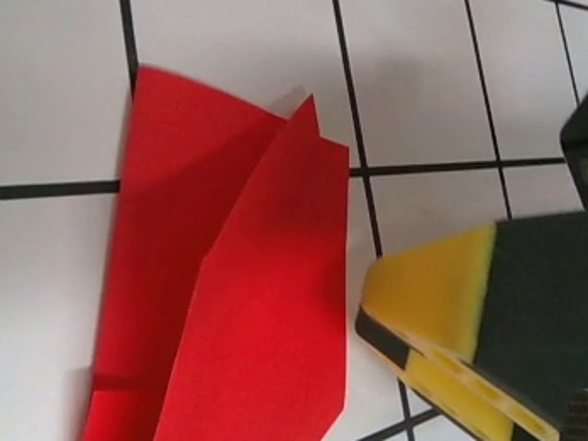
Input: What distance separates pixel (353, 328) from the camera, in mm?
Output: Maybe 257 mm.
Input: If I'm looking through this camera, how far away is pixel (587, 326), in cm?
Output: I'd say 15.8 cm.
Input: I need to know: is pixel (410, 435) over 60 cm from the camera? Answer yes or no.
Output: No
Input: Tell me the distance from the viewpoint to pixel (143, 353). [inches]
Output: 7.8 in or so.
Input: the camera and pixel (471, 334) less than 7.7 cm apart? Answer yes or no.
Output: No
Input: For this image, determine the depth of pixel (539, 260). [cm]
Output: I'd estimate 16.5 cm.
